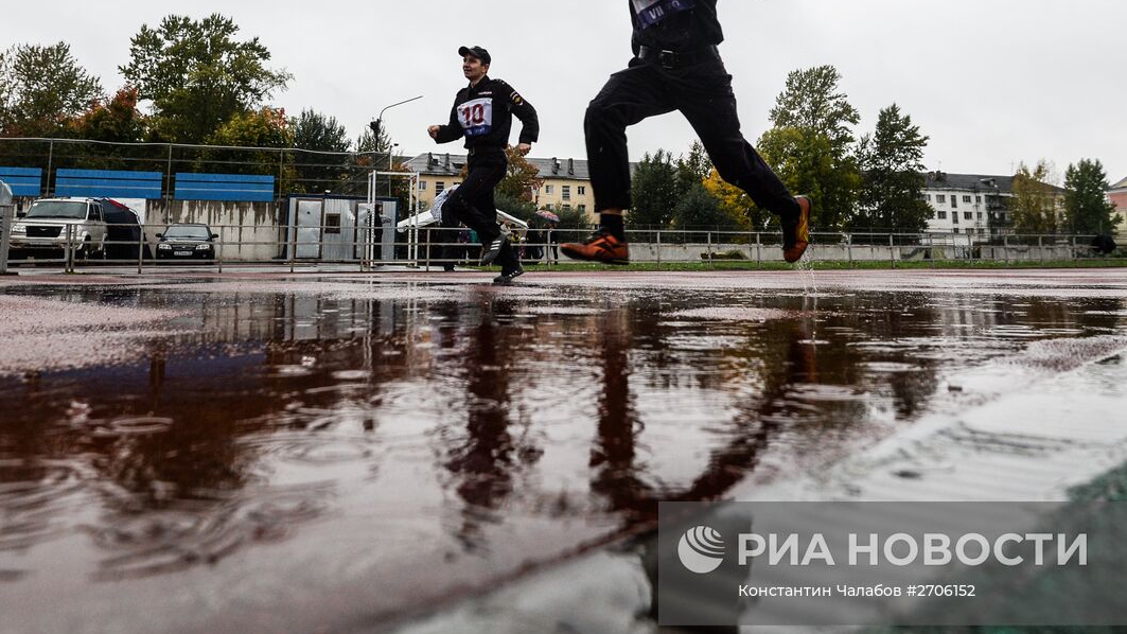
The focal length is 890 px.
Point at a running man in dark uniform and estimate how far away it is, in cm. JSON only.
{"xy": [680, 56], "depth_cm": 369.1}
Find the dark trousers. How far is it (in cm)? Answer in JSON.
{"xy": [700, 113], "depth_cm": 372.4}
